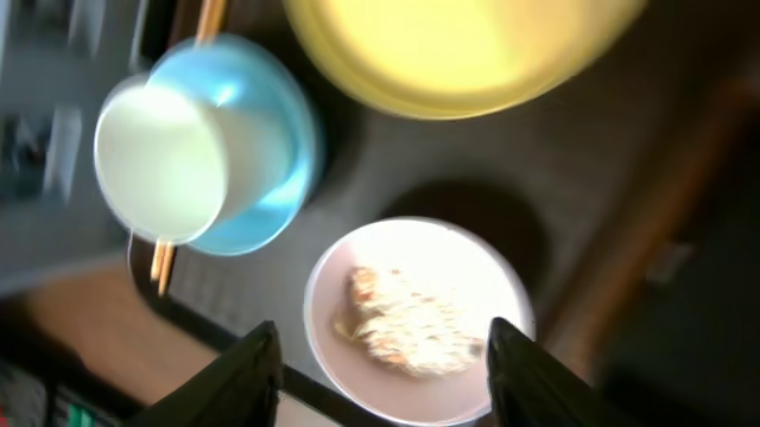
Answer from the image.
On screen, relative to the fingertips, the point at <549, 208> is higher.
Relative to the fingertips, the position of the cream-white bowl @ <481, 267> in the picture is higher.
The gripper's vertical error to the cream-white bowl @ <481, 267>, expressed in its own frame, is 4.9 centimetres down.
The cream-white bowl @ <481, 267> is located 13.9 centimetres from the end effector's fingertips.
